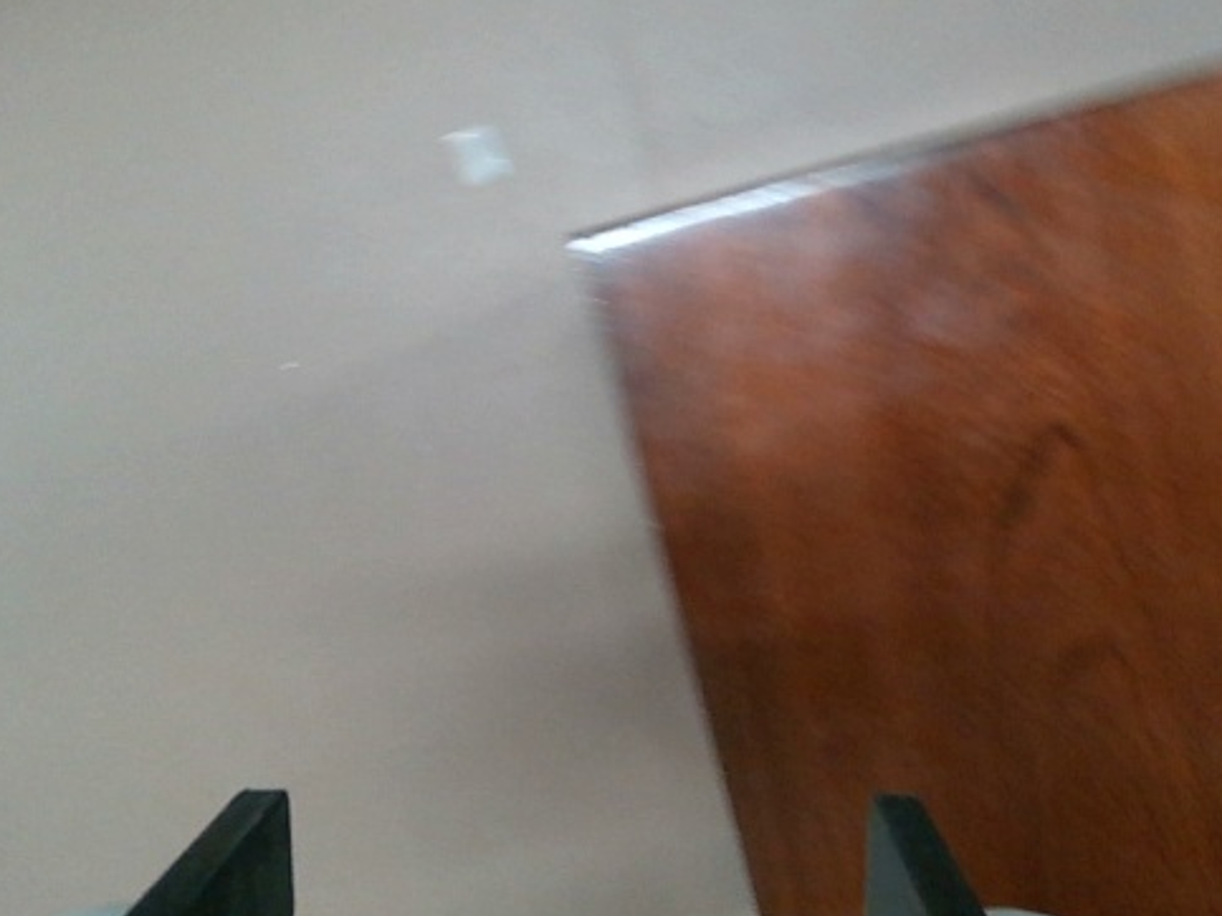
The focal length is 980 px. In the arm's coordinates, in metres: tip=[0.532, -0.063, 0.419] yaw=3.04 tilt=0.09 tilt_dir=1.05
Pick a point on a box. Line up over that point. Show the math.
Box: pixel (1015, 537)
Going straight down, the gripper lands at: (652, 428)
Offset right in the image ≈ 0.144 m
Offset up in the image ≈ -0.012 m
Image right, in the arm's axes = (cos(yaw), sin(yaw)) = (cos(3.04), sin(3.04)) = (-0.995, 0.101)
Image up, in the arm's axes = (-sin(yaw), cos(yaw)) = (-0.101, -0.995)
Move = offset right × image right + offset up × image up = 0.144 × (-0.995, 0.101) + (-0.012) × (-0.101, -0.995) = (-0.142, 0.026) m
Target = tip + move = (0.532, -0.063) + (-0.142, 0.026) = (0.390, -0.037) m
Length of the move = √((-0.142)² + 0.026²) = 0.144 m
Already lined up (within 0.02 m)? 0.144 ≥ 0.02, so no
